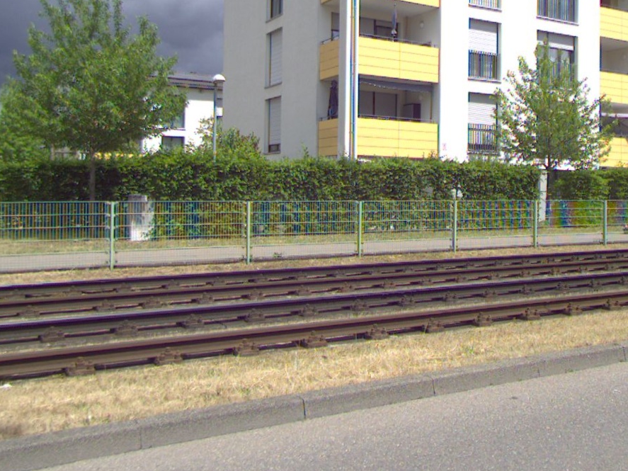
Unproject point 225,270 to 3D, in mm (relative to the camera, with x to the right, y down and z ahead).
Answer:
(-1458, 532, 11626)

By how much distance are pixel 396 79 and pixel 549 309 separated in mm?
17441

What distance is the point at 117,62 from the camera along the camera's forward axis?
642 inches

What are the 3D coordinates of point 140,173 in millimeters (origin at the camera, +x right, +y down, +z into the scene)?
(-5102, -1778, 20601)

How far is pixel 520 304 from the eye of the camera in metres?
8.60

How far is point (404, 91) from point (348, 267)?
15844 millimetres

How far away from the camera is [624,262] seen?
45.5ft

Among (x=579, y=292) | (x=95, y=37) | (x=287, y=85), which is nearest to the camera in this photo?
(x=579, y=292)

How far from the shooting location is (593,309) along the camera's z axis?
8.56m

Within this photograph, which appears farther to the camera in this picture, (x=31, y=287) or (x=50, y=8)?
(x=50, y=8)

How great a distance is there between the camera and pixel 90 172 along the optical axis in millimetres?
17347

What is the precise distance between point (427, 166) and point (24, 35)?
12.0 metres

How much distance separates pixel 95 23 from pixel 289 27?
37.5 ft

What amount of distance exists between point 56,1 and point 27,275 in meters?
8.77

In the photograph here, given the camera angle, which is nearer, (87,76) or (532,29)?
(87,76)

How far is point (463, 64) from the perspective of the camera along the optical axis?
25.9 m

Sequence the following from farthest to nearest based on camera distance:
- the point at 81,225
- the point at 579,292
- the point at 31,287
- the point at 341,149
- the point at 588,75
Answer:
the point at 588,75 → the point at 341,149 → the point at 81,225 → the point at 31,287 → the point at 579,292

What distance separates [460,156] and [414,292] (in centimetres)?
1326

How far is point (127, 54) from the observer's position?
16.1m

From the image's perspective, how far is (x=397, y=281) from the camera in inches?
445

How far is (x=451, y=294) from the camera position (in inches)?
385

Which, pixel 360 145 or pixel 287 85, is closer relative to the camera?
pixel 360 145

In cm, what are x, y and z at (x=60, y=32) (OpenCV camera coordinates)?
(-610, -470, 1660)
